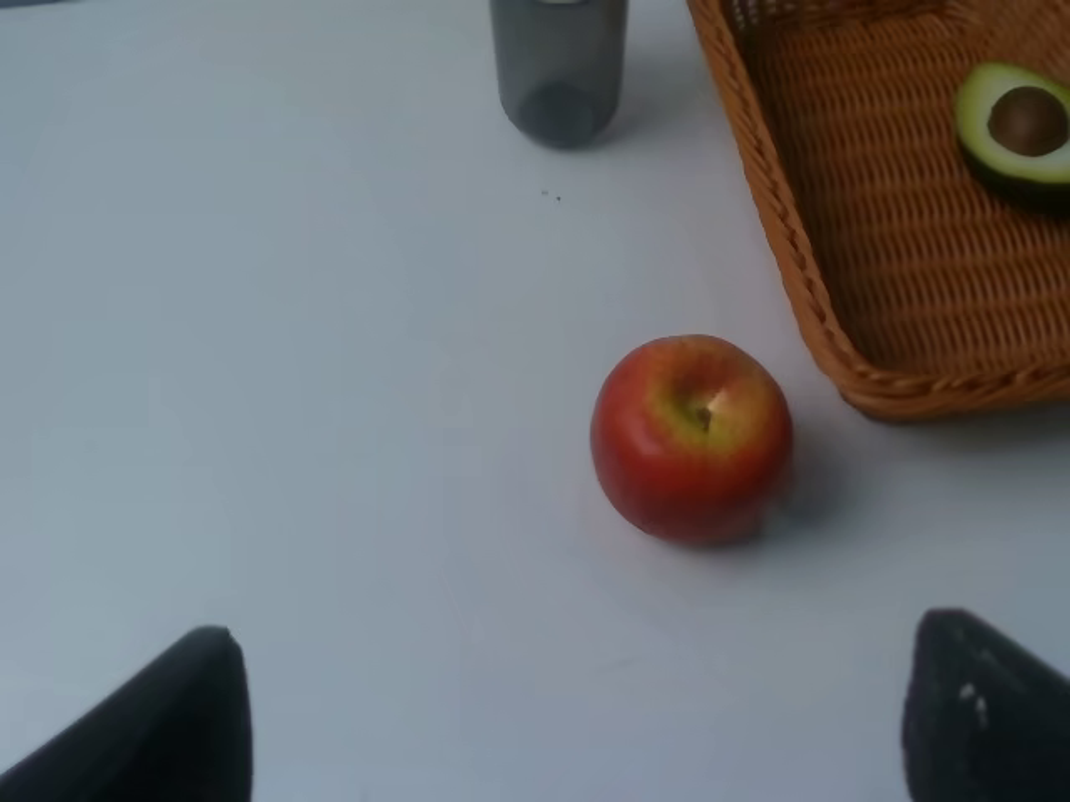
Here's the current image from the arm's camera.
**how far and which way, in camera directions (left/right, up/down, forward/back), is the red apple @ x=691, y=435 from the grey cup @ x=557, y=64? In centimeters, please. Count left and down and forward as positive. Return JSON.**
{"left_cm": -4.8, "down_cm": 17.2, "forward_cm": -10.3}

**I'm trying to figure out the layout here. Is the grey cup on the left or the right of the halved avocado in the photo? Return JSON.**
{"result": "left"}

**When the red apple is moved to the wicker basket @ x=845, y=251, is the motion up or down in the image? Return JSON.**
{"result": "up"}

**The halved avocado stays put; if you carried the wicker basket @ x=845, y=251 there, would you move it right or left across the image? Return JSON.**
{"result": "right"}

